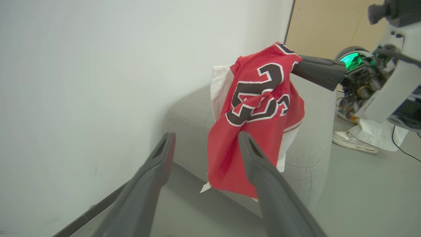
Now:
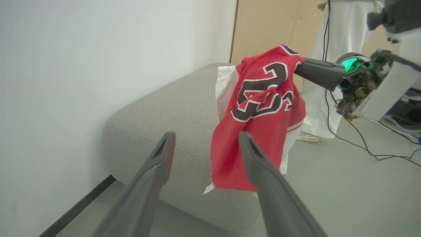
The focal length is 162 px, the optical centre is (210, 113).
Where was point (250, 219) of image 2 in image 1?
hidden
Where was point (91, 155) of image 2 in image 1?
[153, 137]
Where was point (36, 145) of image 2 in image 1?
[117, 123]
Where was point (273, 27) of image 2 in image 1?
[333, 23]
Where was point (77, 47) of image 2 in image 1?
[153, 45]
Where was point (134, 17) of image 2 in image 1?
[197, 18]
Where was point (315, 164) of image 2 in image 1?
[371, 177]
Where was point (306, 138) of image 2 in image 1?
[362, 147]
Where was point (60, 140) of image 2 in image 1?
[134, 121]
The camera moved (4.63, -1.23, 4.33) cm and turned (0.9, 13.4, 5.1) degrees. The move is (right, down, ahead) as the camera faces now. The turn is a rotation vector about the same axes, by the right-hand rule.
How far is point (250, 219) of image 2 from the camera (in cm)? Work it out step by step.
In image 1: hidden, so can't triangulate
Depth ≈ 42.6 cm
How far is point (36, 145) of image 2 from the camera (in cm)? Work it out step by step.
In image 1: (117, 123)
Lens distortion: too large to triangulate
Depth ≈ 40.8 cm
